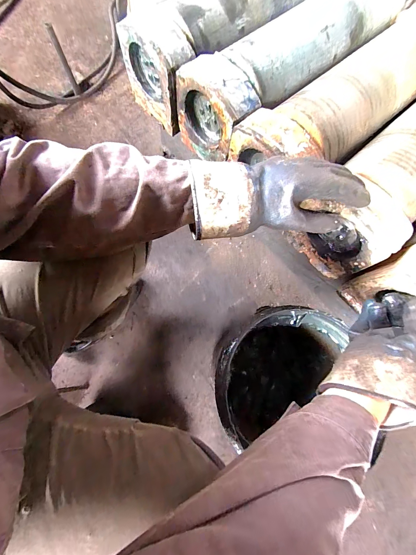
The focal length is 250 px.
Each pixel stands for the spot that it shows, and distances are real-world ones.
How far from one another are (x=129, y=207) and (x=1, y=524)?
0.956ft

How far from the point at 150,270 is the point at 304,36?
67.7cm

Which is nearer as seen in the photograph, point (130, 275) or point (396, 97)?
point (130, 275)

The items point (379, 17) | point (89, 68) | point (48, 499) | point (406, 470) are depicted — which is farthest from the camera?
point (89, 68)

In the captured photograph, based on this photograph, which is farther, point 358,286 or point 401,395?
point 358,286

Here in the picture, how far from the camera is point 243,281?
33.60 inches

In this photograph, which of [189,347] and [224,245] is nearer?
[189,347]

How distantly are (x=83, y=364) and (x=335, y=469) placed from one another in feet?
2.312

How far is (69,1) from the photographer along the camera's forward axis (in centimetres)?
104.4

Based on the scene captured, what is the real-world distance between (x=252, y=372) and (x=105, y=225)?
607 mm

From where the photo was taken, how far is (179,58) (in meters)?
0.437

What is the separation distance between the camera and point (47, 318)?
1.203 ft

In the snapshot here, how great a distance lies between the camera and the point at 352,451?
275 millimetres

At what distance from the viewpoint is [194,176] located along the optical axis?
306 mm

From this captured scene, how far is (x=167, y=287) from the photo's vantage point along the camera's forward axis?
82.7 cm

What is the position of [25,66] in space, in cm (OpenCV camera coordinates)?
(-70.9, -82.3, 91.4)

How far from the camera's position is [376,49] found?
1.652ft

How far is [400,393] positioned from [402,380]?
0.057 feet

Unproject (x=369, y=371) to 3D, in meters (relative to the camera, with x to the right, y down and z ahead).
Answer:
(0.200, 0.115, 0.335)

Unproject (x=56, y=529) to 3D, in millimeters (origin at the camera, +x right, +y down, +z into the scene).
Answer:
(-160, 261, 272)

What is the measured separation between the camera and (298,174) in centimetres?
31.4

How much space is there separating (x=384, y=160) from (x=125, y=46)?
0.520m

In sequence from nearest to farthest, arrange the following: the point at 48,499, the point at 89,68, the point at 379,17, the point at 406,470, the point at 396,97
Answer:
the point at 48,499 → the point at 396,97 → the point at 379,17 → the point at 406,470 → the point at 89,68
